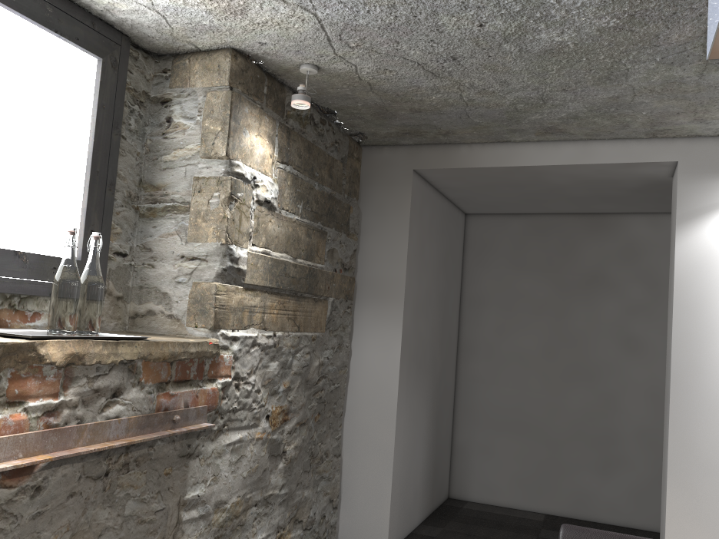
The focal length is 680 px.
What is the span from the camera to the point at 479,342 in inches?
189

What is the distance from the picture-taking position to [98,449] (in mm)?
1804

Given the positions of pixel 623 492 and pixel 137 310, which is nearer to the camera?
pixel 137 310

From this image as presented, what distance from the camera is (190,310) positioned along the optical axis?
246cm

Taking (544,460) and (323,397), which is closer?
(323,397)

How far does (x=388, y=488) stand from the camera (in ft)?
11.6

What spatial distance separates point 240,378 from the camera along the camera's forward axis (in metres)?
2.59

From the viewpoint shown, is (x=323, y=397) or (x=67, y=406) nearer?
(x=67, y=406)

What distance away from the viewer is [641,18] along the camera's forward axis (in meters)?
2.07

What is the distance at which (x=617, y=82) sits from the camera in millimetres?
2592

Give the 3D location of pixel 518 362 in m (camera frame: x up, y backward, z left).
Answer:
(-0.64, -4.70, -1.09)

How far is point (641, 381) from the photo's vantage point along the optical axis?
442 centimetres

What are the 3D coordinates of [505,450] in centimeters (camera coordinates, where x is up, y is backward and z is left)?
(-124, -467, -100)

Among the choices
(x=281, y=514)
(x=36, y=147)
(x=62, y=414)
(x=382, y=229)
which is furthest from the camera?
(x=382, y=229)

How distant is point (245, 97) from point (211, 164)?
29cm

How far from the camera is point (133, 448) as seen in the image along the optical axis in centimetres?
203

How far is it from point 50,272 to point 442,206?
2625 mm

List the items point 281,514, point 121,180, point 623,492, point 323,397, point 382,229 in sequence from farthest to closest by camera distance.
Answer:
point 623,492 > point 382,229 > point 323,397 > point 281,514 > point 121,180

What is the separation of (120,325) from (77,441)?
780 mm

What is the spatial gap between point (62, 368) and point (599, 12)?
1.83 metres

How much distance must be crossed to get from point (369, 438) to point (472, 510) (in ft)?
4.36

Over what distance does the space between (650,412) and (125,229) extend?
347cm

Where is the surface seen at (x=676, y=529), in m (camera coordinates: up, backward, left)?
(-1.16, -3.06, -1.42)
